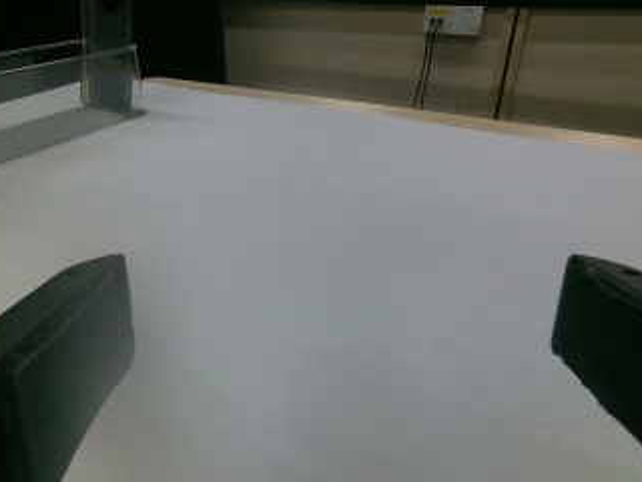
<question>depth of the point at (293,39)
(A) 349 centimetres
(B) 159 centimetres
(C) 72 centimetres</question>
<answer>B</answer>
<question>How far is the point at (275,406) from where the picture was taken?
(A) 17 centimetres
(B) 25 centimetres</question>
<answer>A</answer>
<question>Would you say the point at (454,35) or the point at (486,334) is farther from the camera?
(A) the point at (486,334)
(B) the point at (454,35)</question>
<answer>B</answer>
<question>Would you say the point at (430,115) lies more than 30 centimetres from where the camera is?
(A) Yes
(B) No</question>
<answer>A</answer>
